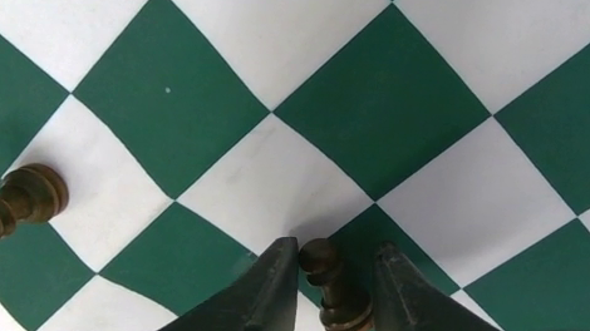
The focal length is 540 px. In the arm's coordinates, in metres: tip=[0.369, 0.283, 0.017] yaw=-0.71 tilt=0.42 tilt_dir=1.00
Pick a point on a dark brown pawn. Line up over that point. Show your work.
Dark brown pawn: pixel (29, 199)
Where the gripper would land: (331, 247)
Gap right in the image ≈ -0.078 m
Gap up in the image ≈ 0.016 m
Image right, in the arm's axes = (cos(yaw), sin(yaw)) = (cos(-0.71), sin(-0.71)) = (0.758, -0.652)
Image up, in the arm's axes = (-sin(yaw), cos(yaw)) = (0.652, 0.758)
Move = gap right * image right + gap up * image up = -0.078 * (0.758, -0.652) + 0.016 * (0.652, 0.758) = (-0.049, 0.063) m
Target = tip + move = (0.369, 0.283) + (-0.049, 0.063) = (0.320, 0.346) m
Distance to move = sqrt((-0.049)^2 + 0.063^2) = 0.080 m
Already lined up (within 0.02 m)? 0.080 >= 0.02, so no
